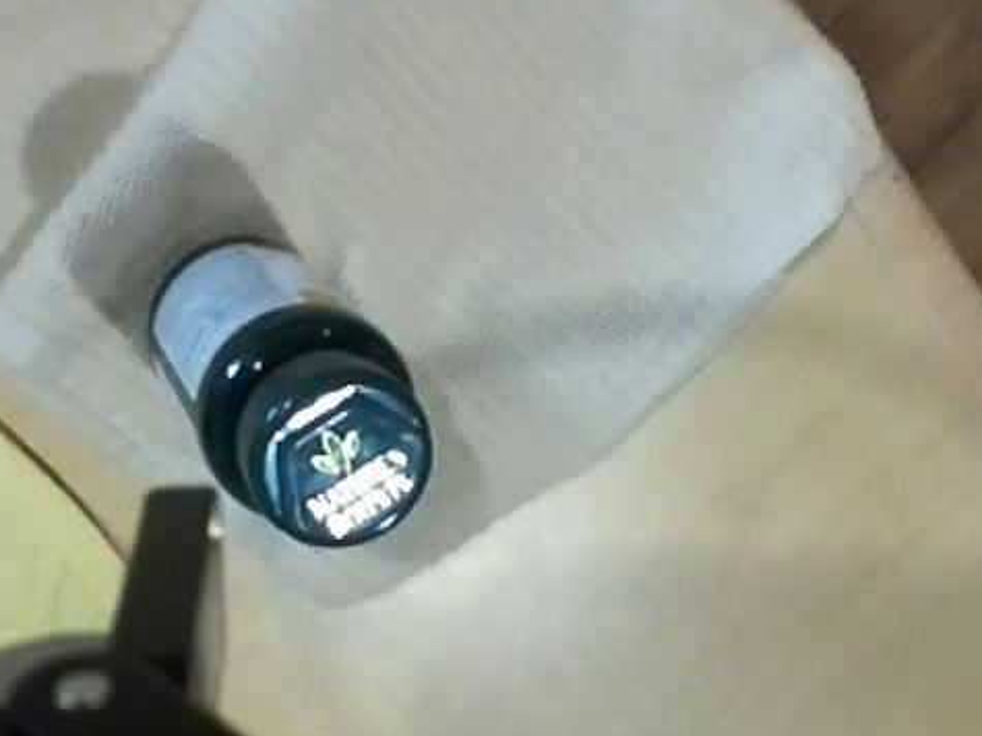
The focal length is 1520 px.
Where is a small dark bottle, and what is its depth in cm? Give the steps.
Position in the image: (288, 377)
Edge pixels: (198, 439), (389, 344)
Size in the image = √((389 − 198)² + (439 − 344)²) = 213 px
Actual size ≈ 4.6 cm
Depth = focal length × actual size ÷ size in the image = 1520 × 4.6 ÷ 213 = 32.8 cm
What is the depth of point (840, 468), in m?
0.480
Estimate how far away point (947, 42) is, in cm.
132.0
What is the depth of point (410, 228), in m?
0.410
